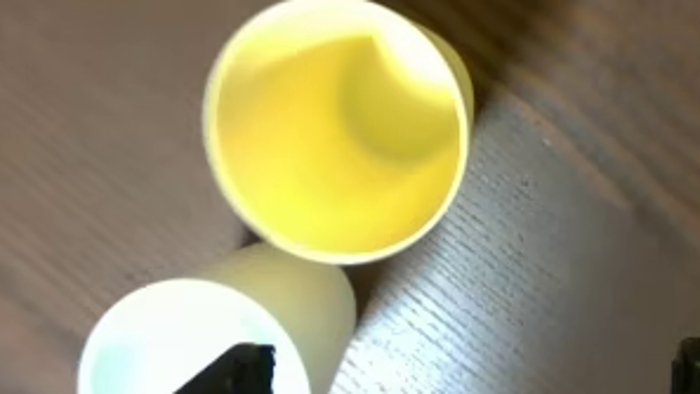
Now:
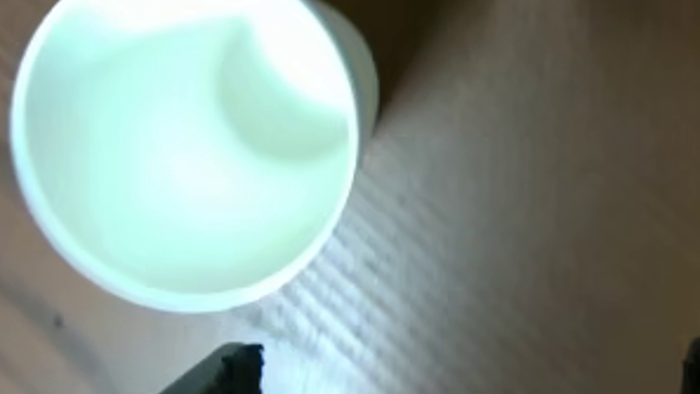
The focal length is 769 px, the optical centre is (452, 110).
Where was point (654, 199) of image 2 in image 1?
[579, 388]
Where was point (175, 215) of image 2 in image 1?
out of view
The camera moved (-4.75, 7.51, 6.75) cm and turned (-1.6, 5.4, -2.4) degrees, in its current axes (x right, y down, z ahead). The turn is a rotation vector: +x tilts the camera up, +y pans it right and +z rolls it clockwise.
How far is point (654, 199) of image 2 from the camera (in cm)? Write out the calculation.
Same point in image 1: (579, 388)
Lens distortion: small
With the camera's turn undone = (579, 388) rotated by (1.6, -5.4, 2.4) degrees = (494, 365)
Shift in y = 365 - 199 = 166 px
Pixels from centre = 365 - 110 = 255 px
Depth = (focal length · move down - pixels from centre · move ahead) / shift = (769 · 7.51 - 255 · 6.75) / 166 = (5775.19 - 1721.25) / 166 = 4053.94 / 166 = 24.4 cm
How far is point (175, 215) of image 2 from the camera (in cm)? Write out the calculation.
Same point in image 1: out of view, so can't triangulate
Depth ≈ 18.8 cm
